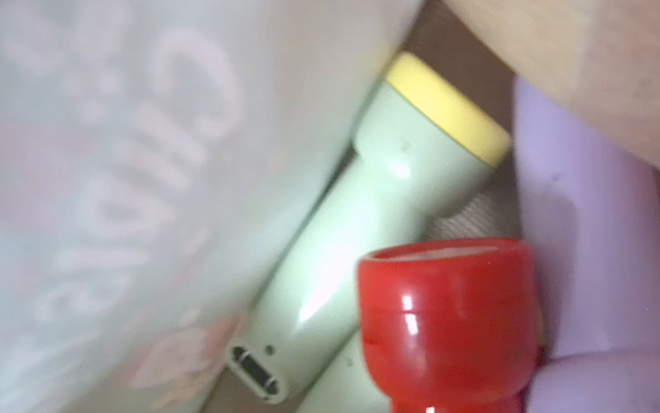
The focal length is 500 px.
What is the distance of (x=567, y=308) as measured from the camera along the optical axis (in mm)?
118

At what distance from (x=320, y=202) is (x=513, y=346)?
0.089 metres

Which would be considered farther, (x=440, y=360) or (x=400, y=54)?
(x=400, y=54)

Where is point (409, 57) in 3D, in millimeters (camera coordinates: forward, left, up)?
(162, -26, 43)

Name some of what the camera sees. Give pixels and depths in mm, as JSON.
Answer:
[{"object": "lilac flashlight", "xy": [608, 295], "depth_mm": 115}, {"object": "red flashlight", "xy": [445, 372], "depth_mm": 104}]

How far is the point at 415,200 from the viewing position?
0.533 feet

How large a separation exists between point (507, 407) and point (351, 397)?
0.067 m

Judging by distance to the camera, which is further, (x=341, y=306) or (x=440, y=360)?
(x=341, y=306)

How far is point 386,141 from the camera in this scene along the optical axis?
0.158 m

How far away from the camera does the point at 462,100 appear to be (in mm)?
153

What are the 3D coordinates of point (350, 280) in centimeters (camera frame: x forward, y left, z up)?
(17.2, -0.8, -2.4)

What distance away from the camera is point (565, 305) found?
0.119 metres

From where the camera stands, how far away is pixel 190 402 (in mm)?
206

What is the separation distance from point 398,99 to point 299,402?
119 millimetres

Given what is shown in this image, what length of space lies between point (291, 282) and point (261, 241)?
25 mm

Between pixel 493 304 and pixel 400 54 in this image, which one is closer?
pixel 493 304

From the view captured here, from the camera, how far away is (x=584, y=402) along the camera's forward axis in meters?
0.102

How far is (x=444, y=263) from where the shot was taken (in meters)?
0.105
